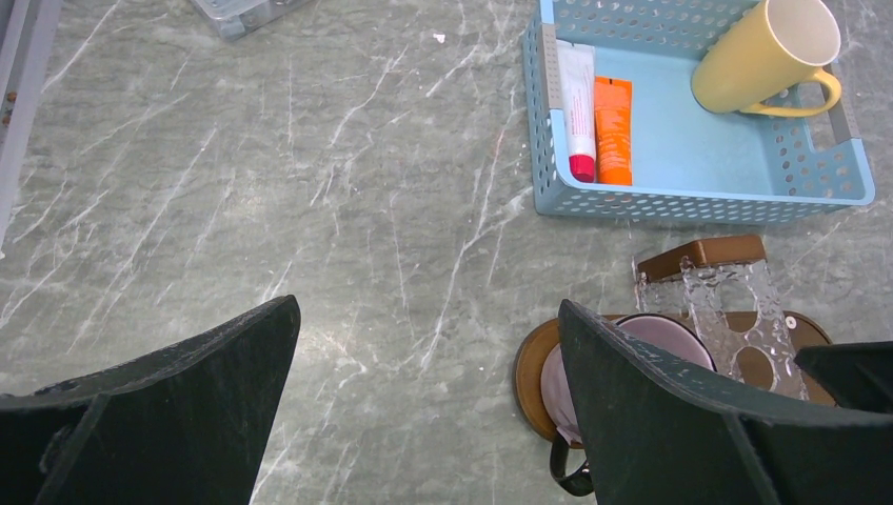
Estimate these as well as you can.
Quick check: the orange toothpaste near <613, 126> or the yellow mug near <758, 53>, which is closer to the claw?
orange toothpaste

